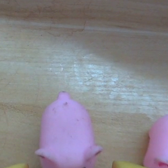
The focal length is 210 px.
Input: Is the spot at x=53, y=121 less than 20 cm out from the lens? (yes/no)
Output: Yes.
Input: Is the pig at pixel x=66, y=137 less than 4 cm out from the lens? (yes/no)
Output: No.
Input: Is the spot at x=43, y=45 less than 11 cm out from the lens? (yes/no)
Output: No.
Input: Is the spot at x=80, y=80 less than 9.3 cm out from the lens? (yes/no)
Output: No.
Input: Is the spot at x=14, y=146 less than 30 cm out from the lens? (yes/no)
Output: Yes.
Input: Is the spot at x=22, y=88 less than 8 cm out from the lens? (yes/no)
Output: No.
